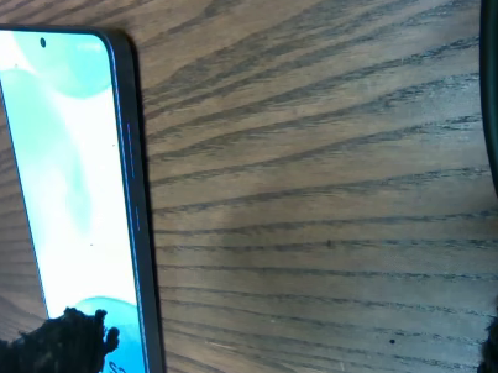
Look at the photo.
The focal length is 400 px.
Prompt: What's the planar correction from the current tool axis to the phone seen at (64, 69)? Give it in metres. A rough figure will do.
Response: To line the gripper up with the phone seen at (64, 69) in its own frame, it should move 0.08m left and 0.05m up.

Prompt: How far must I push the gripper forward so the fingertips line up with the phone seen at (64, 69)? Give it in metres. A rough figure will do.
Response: Ignoring sideways offset, the phone seen at (64, 69) is ahead of the fingertips along the gripper's axis by 0.07m.

